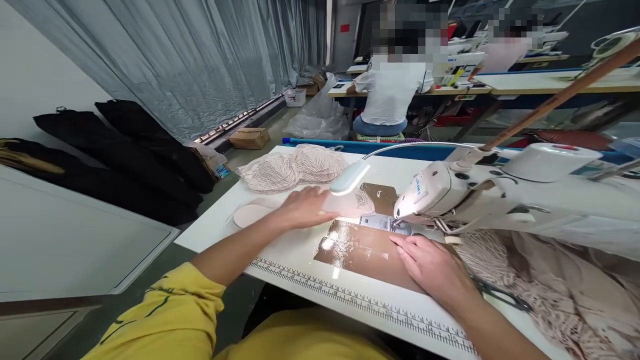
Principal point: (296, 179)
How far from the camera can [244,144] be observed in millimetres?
1920

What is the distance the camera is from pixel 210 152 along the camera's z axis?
1.457 m

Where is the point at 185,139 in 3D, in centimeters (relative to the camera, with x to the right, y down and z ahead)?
(-109.8, -52.7, 153.3)

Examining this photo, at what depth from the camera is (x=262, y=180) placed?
44.7 cm

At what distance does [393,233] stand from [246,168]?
43.0 cm

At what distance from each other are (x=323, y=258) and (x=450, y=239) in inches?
8.08

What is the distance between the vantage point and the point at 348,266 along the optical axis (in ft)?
0.954

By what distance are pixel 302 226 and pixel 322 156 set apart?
0.282 metres

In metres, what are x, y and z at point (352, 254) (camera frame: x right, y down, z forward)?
(0.110, 0.193, 0.305)

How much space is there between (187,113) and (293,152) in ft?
5.482

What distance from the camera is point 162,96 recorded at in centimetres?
127.5

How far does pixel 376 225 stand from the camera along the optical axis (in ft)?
1.146

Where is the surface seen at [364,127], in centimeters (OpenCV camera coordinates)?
(48.9, -50.7, 112.5)

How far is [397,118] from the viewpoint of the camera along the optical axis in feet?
3.254

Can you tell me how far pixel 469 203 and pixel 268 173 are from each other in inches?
15.30

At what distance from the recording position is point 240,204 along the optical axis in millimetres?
398

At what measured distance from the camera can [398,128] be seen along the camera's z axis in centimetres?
108.3
